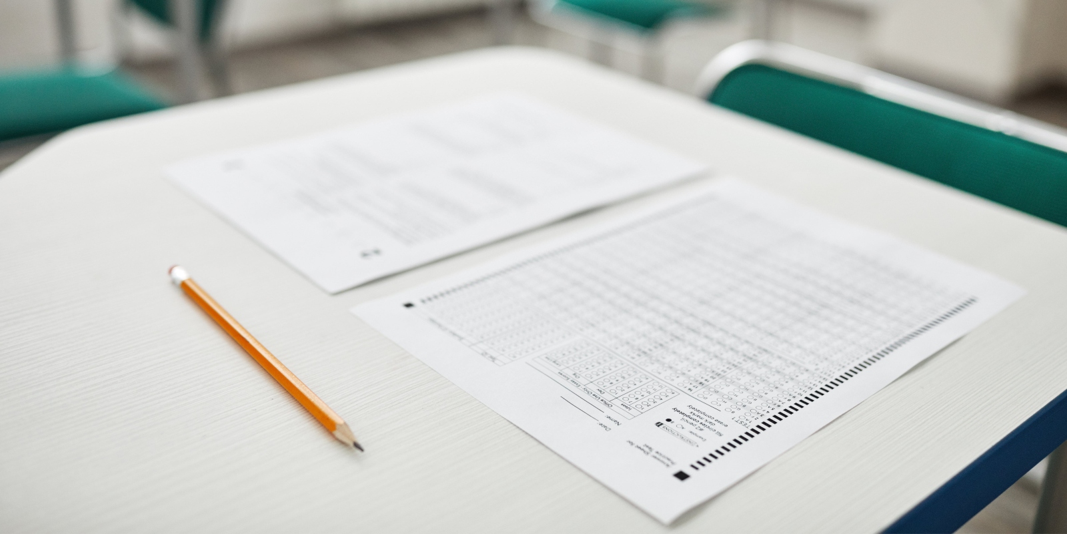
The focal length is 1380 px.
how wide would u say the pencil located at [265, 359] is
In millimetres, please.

Around 7 millimetres

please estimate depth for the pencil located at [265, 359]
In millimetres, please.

Around 706 millimetres

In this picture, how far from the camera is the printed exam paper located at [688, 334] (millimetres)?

Around 743 millimetres

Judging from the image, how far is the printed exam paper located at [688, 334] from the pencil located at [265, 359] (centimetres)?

Around 22.4 centimetres

